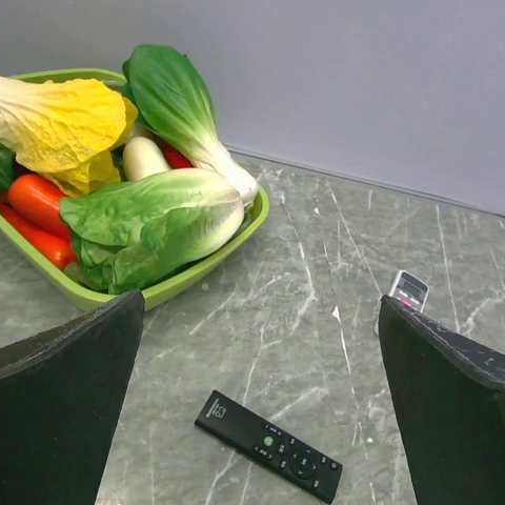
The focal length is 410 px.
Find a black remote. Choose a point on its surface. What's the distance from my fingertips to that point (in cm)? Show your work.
Where the fingertips would meet: pixel (260, 304), depth ~ 14.9 cm
Black remote: pixel (279, 451), depth ~ 39.6 cm
Forward = object depth - fingertip depth = 39.6 - 14.9 = 24.7 cm
Right of the fingertips ~ 0.9 cm
Down from the fingertips ~ 17.2 cm
Straight-line distance = sqrt(forward**2 + right**2 + down**2) = sqrt(24.7**2 + 0.9**2 + 17.2**2) = 30.1 cm
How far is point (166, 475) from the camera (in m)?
0.365
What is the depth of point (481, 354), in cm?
9.4
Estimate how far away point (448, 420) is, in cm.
8.8
